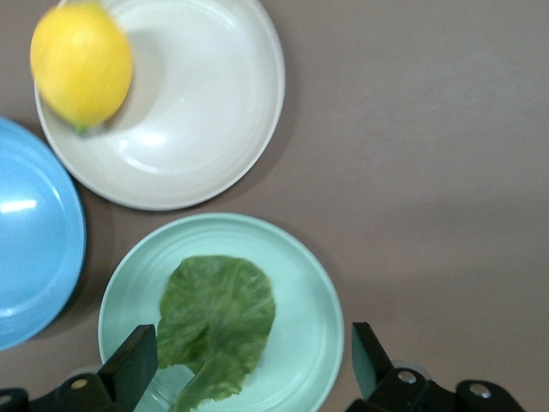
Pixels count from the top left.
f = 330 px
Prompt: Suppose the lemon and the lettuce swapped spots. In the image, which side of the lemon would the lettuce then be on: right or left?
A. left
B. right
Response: A

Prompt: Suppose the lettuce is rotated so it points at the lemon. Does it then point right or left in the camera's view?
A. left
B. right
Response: A

